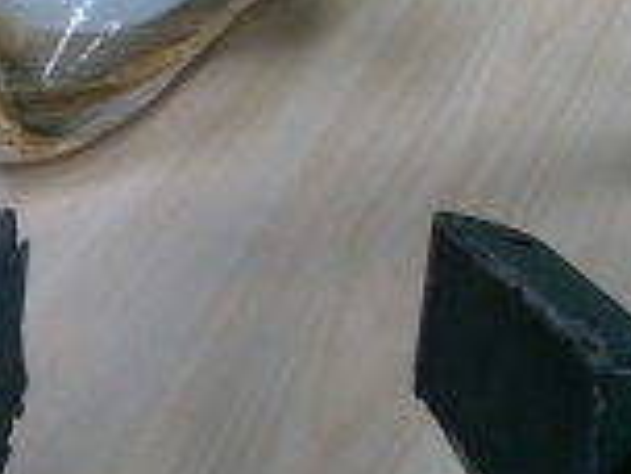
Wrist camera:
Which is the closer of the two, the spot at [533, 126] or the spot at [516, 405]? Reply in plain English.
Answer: Going with the spot at [516, 405].
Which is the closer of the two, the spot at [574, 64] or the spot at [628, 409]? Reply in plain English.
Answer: Going with the spot at [628, 409].
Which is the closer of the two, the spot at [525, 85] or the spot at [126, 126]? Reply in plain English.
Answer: Going with the spot at [126, 126].
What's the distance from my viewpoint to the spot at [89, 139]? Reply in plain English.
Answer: Somewhere near 8.8 inches.
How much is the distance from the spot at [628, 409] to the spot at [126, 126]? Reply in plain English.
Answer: Roughly 7.1 inches in a straight line.
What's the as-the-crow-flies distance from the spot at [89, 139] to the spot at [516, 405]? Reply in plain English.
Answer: Around 6.3 inches, point to point.
